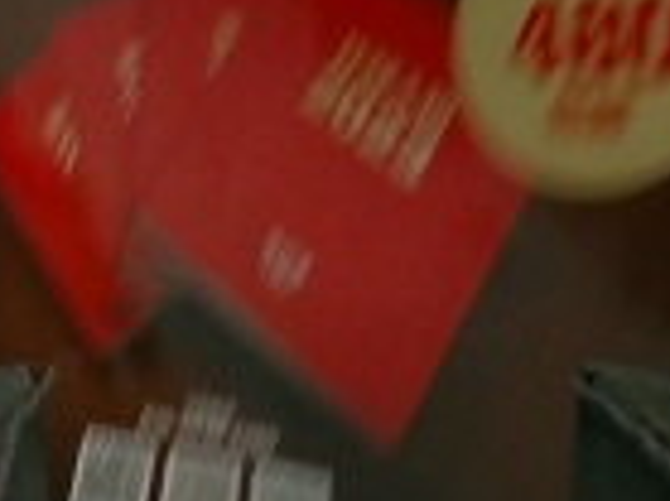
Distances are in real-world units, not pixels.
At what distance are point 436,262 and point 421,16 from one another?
38mm

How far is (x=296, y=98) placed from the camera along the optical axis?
17.5 centimetres

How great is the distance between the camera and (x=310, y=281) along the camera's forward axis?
0.576 feet

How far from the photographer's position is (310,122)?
0.175 meters

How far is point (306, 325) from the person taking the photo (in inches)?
6.93

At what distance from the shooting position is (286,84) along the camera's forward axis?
17.5 centimetres

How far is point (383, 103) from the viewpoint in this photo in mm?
173

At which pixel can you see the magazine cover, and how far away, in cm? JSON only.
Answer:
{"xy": [339, 199], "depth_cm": 17.5}

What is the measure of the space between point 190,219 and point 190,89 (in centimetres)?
2.2

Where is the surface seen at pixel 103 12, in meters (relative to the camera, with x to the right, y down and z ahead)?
(-0.040, -0.040, 0.181)

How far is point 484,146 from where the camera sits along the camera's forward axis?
0.171 meters

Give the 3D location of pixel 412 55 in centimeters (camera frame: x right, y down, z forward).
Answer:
(1.2, -3.0, 17.2)

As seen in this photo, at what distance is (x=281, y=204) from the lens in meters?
0.176
